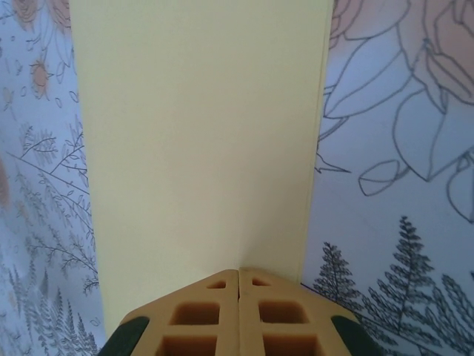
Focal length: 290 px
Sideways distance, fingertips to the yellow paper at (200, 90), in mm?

12 mm left, approximately.

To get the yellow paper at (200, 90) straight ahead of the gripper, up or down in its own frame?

Move up.

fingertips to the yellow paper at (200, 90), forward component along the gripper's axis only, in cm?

Looks like 2.2 cm.

